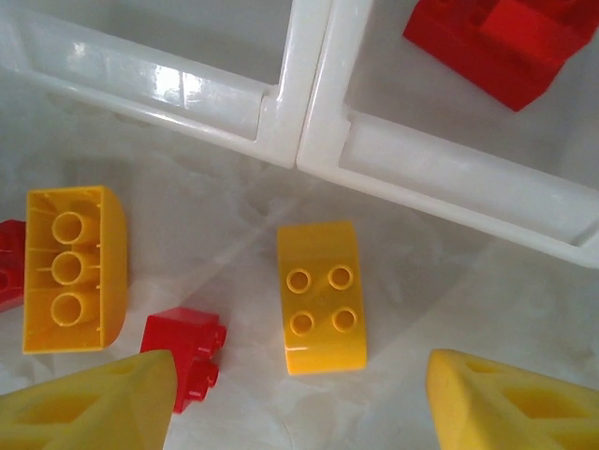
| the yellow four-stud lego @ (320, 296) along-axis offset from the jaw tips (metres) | 0.048 |
